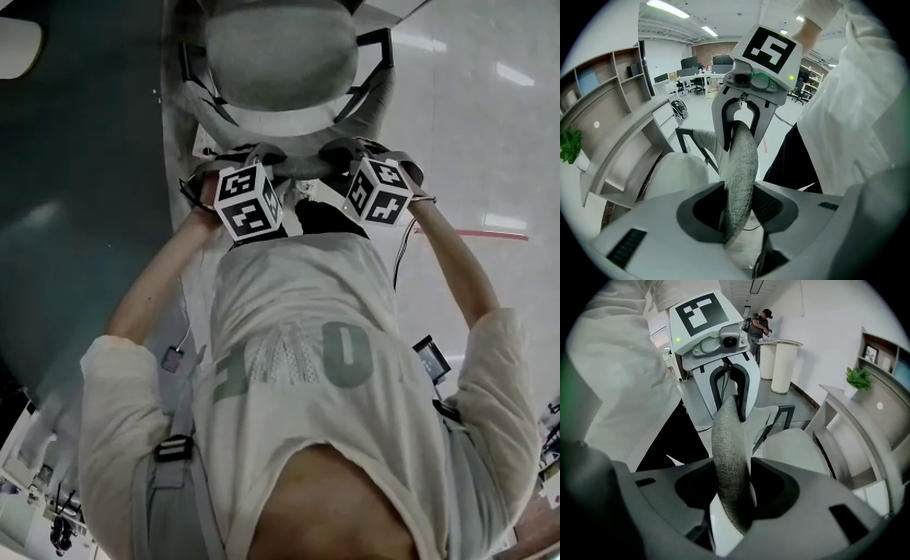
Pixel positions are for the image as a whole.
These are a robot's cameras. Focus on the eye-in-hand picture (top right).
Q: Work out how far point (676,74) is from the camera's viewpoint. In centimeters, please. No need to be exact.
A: 188 cm.
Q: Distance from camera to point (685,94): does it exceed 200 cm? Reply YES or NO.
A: YES.
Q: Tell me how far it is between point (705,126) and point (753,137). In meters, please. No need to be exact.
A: I'd say 1.47 m.
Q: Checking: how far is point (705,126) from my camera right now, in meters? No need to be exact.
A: Roughly 1.46 m.
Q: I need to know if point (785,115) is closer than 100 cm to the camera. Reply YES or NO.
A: NO.
